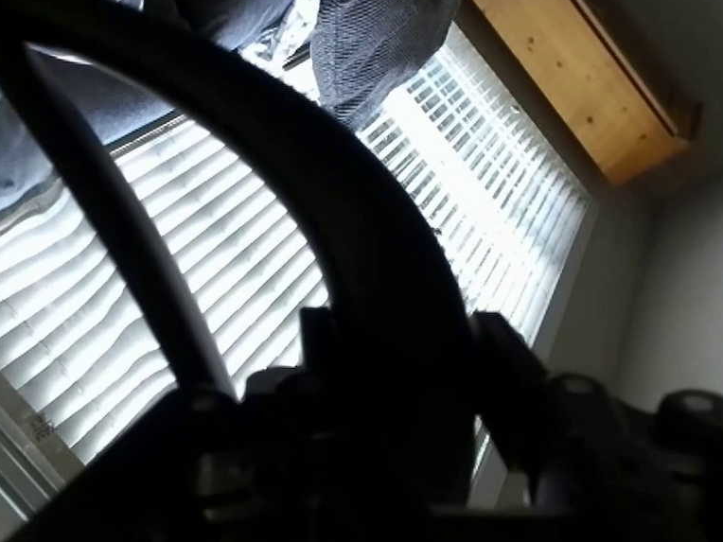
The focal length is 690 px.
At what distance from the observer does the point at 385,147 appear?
7.327 feet

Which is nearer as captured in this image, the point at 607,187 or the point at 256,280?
the point at 256,280

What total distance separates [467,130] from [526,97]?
0.42 meters

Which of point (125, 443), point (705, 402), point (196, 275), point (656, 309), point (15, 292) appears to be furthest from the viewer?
point (656, 309)

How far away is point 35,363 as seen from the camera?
1.11m

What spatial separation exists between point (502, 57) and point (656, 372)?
134.9 cm

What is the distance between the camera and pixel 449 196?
233.8 cm

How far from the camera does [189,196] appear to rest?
1.50 metres

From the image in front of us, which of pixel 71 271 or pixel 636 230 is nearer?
pixel 71 271

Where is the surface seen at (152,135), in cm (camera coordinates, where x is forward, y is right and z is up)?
(149.0, -46.1, 30.0)

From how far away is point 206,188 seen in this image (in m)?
1.55

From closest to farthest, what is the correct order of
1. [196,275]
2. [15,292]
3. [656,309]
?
1. [15,292]
2. [196,275]
3. [656,309]

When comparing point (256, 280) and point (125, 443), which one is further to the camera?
point (256, 280)

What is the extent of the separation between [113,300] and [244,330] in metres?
0.29

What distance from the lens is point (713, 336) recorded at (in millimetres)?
2309

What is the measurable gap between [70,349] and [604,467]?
119.9cm

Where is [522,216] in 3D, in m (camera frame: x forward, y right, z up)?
(2.593, 0.569, 0.197)

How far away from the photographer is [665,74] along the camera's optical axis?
2905mm

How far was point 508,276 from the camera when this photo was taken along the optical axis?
230.0 centimetres

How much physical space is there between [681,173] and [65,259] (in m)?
2.75

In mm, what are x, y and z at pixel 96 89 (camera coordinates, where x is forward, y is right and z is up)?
(988, -391, 269)

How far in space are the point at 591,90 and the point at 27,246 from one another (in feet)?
7.43

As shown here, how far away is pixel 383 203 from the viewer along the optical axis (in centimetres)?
14.1
